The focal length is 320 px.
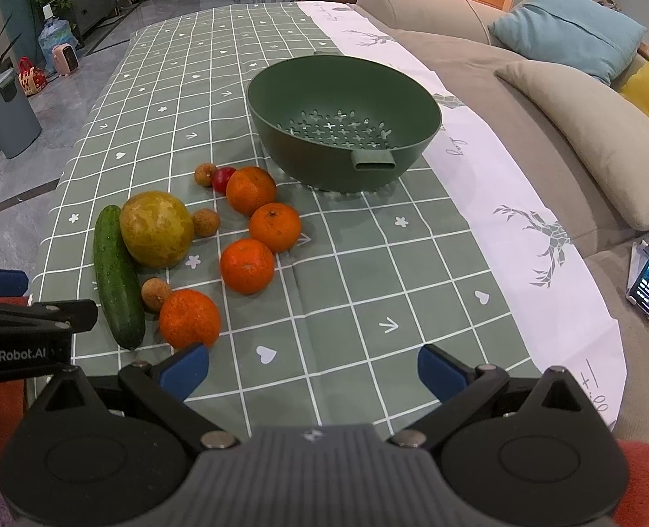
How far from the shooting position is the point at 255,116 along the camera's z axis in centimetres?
25.5

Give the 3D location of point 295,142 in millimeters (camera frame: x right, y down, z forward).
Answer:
(-22, -95, 243)

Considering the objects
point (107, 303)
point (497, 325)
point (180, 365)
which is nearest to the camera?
point (180, 365)

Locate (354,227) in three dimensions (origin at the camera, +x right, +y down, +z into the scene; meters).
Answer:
(0.028, -0.033, 0.298)

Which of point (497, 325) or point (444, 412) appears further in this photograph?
point (497, 325)

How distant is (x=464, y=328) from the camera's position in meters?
0.256

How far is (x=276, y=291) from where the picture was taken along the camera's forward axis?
0.260m

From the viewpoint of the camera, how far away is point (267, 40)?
1.778 ft

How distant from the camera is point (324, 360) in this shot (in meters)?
0.234

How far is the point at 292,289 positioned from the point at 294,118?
22.7cm

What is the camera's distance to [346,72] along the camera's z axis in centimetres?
35.0

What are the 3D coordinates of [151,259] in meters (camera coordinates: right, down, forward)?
(-0.138, -0.003, 0.235)

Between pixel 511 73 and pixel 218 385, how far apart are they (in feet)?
2.360

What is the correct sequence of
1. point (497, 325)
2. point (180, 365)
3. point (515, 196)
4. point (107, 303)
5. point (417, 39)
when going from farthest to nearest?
point (417, 39) > point (515, 196) > point (497, 325) > point (107, 303) > point (180, 365)

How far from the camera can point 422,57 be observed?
1.820 feet

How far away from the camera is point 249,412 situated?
8.25 inches

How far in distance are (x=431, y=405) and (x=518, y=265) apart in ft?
0.576

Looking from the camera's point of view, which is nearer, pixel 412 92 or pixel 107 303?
pixel 107 303

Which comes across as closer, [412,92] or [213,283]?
[213,283]

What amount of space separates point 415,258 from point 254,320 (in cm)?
15.1

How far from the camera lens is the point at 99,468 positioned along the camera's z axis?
3.9 centimetres

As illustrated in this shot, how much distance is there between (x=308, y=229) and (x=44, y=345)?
232mm

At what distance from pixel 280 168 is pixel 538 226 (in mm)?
305
